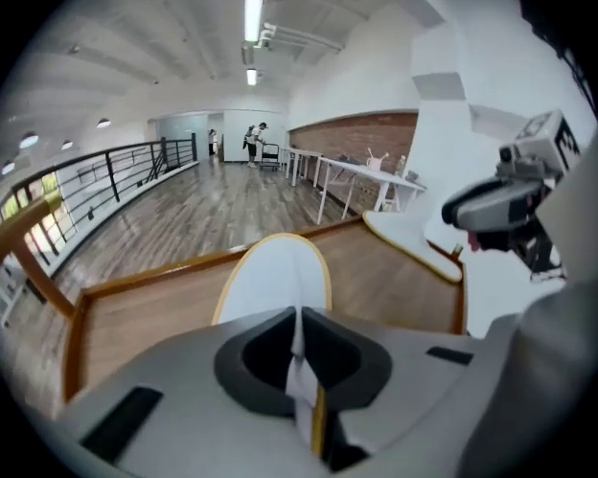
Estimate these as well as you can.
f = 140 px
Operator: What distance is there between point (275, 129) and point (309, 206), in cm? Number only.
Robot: 441.7
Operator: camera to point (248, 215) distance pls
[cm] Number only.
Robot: 170.6
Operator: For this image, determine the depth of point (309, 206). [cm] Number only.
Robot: 219.2
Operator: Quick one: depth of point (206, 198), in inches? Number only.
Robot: 77.9
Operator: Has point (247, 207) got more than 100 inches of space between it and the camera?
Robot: Nope
